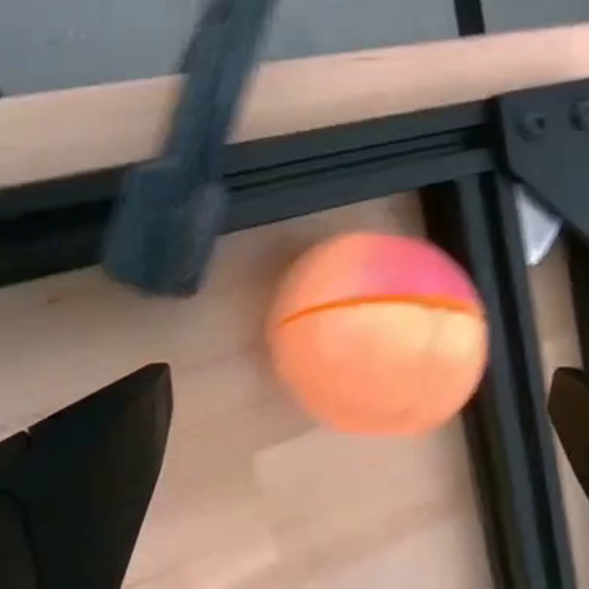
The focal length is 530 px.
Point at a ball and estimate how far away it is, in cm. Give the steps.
Position in the image: (377, 336)
Edge pixels: (267, 334), (486, 334)
Span in the image = 486 - 267 = 219 px
Real span ~ 5.2 cm
Depth = focal length * real span / span in the image = 530 * 5.2 / 219 = 12.6 cm
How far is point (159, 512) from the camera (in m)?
0.148
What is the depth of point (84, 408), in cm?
8.3
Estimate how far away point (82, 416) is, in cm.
8.0
